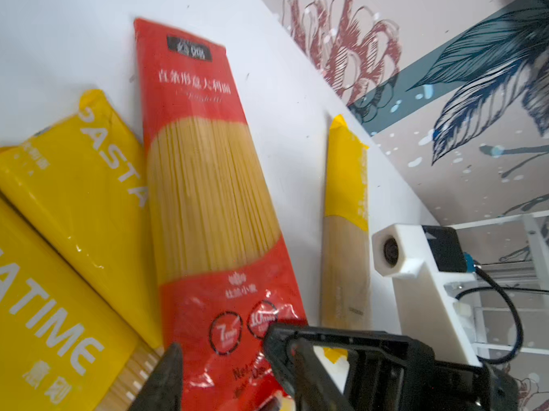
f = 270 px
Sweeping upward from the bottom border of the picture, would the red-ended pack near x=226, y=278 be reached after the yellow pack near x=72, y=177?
No
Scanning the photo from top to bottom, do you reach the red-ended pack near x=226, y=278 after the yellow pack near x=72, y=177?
Yes
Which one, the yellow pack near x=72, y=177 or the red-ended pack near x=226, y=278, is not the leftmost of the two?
The red-ended pack
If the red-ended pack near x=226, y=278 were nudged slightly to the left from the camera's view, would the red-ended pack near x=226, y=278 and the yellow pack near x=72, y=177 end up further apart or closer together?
Closer together
